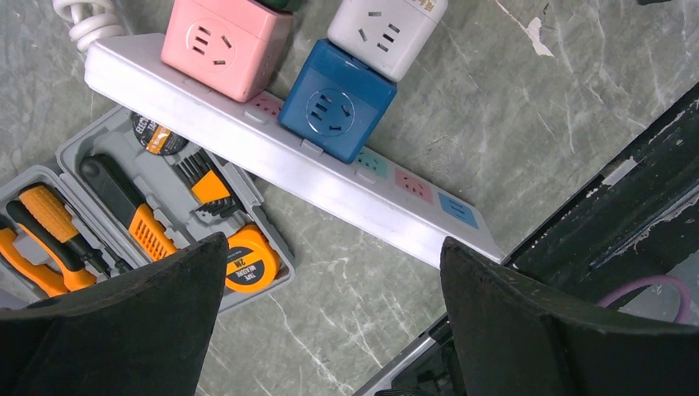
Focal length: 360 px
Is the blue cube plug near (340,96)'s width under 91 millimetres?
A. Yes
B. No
A.
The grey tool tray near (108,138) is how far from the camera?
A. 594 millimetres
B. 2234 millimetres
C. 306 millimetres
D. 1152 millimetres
C.
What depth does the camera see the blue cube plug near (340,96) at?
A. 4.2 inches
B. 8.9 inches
B.
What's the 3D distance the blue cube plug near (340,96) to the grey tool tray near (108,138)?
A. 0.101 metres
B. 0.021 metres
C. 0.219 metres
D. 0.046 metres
C.
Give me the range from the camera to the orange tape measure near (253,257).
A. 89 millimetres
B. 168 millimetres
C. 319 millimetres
C.
